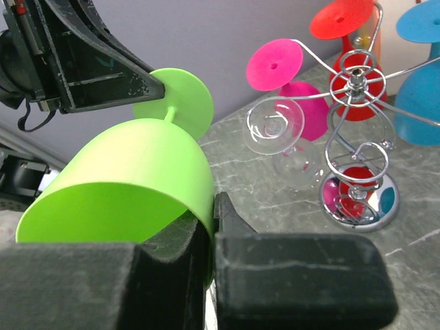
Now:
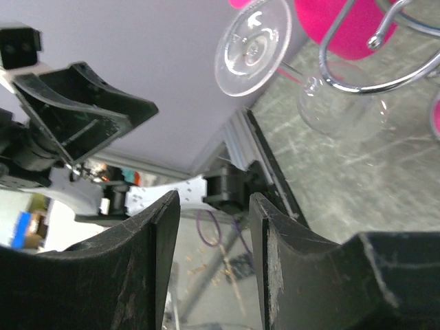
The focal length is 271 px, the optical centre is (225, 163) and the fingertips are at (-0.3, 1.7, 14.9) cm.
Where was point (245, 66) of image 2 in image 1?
[265, 134]
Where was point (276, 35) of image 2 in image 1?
[291, 125]
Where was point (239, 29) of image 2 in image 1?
[264, 109]
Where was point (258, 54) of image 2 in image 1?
[276, 130]
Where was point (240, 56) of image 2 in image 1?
[262, 126]
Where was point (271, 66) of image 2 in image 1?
[287, 145]
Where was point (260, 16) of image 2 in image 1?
[282, 108]
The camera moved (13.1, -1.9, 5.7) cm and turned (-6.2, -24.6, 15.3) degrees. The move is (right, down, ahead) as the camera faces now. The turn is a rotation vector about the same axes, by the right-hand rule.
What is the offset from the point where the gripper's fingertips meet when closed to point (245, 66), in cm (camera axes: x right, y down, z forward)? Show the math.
In image 1: (265, 134)
Lens distortion: small
Without the rotation = (265, 134) rotated by (6.2, 24.6, -15.3) degrees = (386, 67)
Parallax in x = 386 - 245 = 141 px
Pixels from centre = 386 - 225 = 161 px
Depth = (focal length * move right - pixels from centre * move ahead) / parallax = (271 * 13.1 - 161 * 5.7) / 141 = (3550.1 - 917.7) / 141 = 2632.4 / 141 = 18.7 cm
Right of the camera = (x - centre x) * depth / focal length = (245 - 225) * 18.7 / 271 = 1.4 cm
Down from the camera = (y - centre y) * depth / focal length = (66 - 163) * 18.7 / 271 = -6.7 cm
From the fingertips = (right, down, depth) - fingertips = (1.4, -6.7, 18.7) - (-0.3, 1.7, 14.9) = (1.7, -8.4, 3.8) cm
Between the fingers? no
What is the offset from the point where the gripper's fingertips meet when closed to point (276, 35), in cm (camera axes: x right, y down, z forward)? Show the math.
In image 1: (291, 125)
Lens distortion: small
Without the rotation = (291, 125) rotated by (6.2, 24.6, -15.3) degrees = (420, 43)
Parallax in x = 420 - 276 = 144 px
Pixels from centre = 420 - 225 = 195 px
Depth = (focal length * move right - pixels from centre * move ahead) / parallax = (271 * 13.1 - 195 * 5.7) / 144 = (3550.1 - 1111.5) / 144 = 2438.6 / 144 = 16.9 cm
Right of the camera = (x - centre x) * depth / focal length = (276 - 225) * 16.9 / 271 = 3.2 cm
Down from the camera = (y - centre y) * depth / focal length = (35 - 163) * 16.9 / 271 = -8.0 cm
From the fingertips = (right, down, depth) - fingertips = (3.2, -8.0, 16.9) - (-0.3, 1.7, 14.9) = (3.5, -9.7, 2.0) cm
Between the fingers? no
